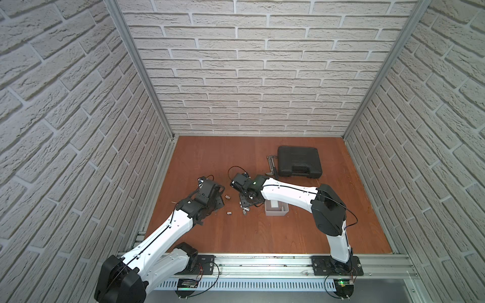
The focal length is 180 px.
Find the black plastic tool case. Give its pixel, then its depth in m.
(307, 160), 1.038 m
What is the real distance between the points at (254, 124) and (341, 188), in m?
0.640
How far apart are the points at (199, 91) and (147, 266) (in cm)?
84.8
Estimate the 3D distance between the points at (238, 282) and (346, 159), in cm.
89.4
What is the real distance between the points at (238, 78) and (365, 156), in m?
0.848
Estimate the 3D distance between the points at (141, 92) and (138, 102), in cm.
6.4
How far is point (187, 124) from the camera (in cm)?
120.5
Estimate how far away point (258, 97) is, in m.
1.047
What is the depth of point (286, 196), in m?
0.559
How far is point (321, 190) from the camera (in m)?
0.520
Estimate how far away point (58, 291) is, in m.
0.537
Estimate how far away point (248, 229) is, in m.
0.855
